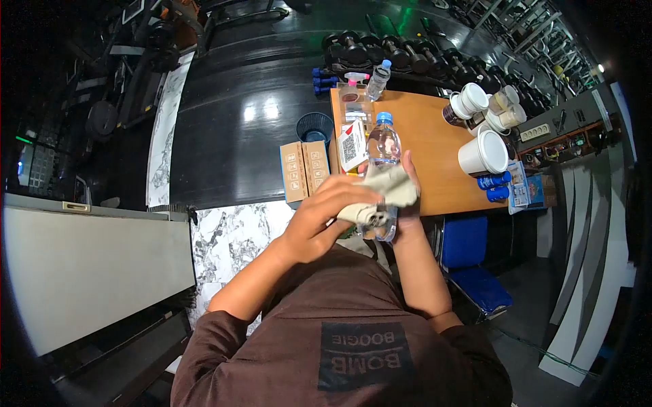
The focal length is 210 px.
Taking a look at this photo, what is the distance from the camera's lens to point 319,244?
10.44 inches

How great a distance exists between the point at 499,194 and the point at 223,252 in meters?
1.847

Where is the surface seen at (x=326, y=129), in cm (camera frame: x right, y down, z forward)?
(2.1, -63.5, 148.4)

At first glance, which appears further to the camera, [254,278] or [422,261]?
[422,261]

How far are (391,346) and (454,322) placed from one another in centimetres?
20.2

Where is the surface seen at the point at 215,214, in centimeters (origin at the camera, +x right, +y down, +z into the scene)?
(-86.9, 1.0, 150.8)

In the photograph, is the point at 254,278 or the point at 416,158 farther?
the point at 416,158

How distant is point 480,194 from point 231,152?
5.790 ft

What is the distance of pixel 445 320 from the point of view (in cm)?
32.1

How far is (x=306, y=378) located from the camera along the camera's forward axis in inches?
6.71

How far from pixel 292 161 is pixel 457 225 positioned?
1087 mm

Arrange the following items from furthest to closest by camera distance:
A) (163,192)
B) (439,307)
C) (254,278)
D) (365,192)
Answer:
(163,192) > (439,307) > (254,278) > (365,192)

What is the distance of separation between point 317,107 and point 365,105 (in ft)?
3.231

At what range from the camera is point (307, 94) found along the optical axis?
1.587 m

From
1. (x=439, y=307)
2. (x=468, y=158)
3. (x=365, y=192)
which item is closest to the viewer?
(x=365, y=192)

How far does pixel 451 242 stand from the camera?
3.615ft

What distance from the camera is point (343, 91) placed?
2.396ft

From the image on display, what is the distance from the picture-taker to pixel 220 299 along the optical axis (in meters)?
0.335

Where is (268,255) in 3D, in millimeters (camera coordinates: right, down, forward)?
(-87, 65, 316)

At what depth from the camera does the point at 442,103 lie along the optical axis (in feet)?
2.760

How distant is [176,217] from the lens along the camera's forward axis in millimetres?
1263

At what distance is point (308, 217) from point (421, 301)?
0.296 m

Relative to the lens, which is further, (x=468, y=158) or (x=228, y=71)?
(x=228, y=71)
